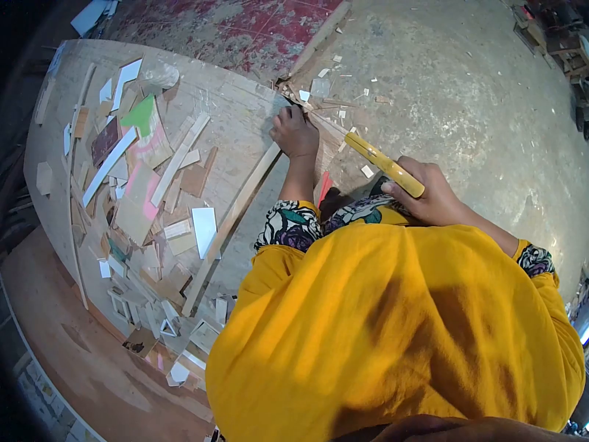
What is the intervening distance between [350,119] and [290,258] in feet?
3.391

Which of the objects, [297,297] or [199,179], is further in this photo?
[199,179]

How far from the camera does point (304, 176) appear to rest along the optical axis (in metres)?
0.433

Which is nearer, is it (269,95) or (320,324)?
(320,324)

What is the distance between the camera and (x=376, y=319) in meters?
0.172

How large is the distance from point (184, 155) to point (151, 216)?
202 millimetres

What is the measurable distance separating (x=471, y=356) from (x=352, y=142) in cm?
30.1

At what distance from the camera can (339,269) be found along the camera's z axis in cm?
22.6

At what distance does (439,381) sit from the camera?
0.363ft

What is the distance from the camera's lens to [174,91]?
19.50 inches

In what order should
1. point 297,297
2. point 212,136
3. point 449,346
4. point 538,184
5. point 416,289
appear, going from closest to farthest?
point 449,346, point 416,289, point 297,297, point 212,136, point 538,184

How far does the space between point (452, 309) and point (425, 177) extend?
16.3cm

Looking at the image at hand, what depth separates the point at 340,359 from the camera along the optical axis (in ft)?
0.510

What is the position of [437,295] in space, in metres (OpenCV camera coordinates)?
(0.131, 0.070, 0.171)

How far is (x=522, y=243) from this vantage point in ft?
0.708

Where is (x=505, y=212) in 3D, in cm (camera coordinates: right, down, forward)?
(146.9, -8.0, 107.3)

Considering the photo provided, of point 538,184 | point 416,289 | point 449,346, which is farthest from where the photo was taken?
point 538,184

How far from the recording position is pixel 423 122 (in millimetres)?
1036

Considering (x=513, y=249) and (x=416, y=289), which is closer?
(x=416, y=289)

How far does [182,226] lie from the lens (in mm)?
564

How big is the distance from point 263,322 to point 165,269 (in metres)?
0.562

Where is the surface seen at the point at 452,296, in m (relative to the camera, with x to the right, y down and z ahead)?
(0.139, 0.069, 0.159)

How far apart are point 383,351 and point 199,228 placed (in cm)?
53.0
